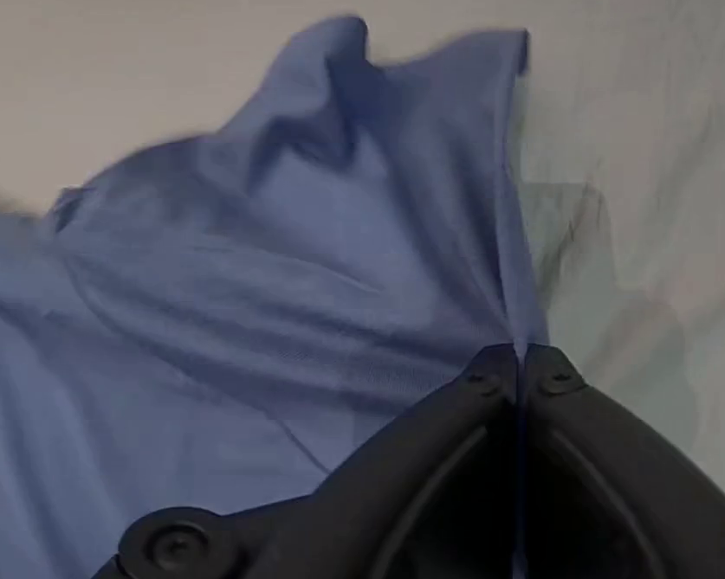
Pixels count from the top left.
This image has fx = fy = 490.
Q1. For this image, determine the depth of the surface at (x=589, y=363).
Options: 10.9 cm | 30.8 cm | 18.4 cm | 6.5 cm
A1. 18.4 cm

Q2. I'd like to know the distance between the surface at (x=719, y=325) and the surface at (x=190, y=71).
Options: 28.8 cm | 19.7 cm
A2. 28.8 cm

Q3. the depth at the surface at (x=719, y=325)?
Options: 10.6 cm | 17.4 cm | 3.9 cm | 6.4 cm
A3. 17.4 cm

